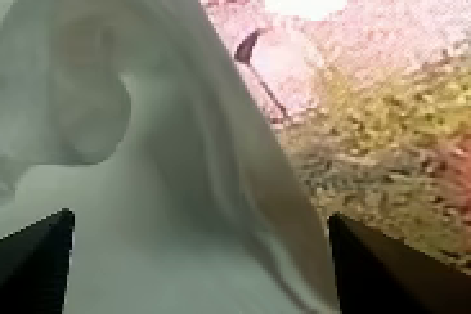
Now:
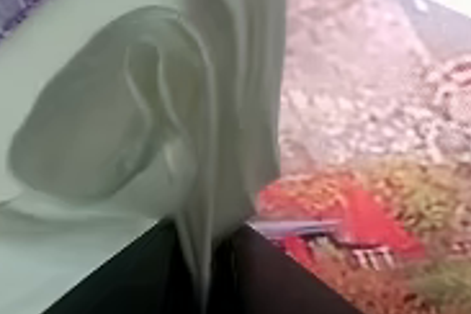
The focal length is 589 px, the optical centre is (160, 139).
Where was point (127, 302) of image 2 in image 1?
on the gripper
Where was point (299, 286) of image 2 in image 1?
on the gripper
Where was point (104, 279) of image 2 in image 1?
on the gripper
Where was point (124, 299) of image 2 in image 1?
on the gripper
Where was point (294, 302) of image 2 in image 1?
on the gripper
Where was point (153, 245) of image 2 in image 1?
on the gripper
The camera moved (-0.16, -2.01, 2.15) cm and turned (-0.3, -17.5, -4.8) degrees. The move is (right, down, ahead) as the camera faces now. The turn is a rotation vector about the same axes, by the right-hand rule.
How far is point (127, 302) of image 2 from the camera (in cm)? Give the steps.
Same point in image 1: it moves with the camera, so can't triangulate
Estimated depth ≈ 10.5 cm
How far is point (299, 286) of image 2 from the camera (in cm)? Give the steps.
Same point in image 1: it moves with the camera, so can't triangulate
Estimated depth ≈ 11.3 cm
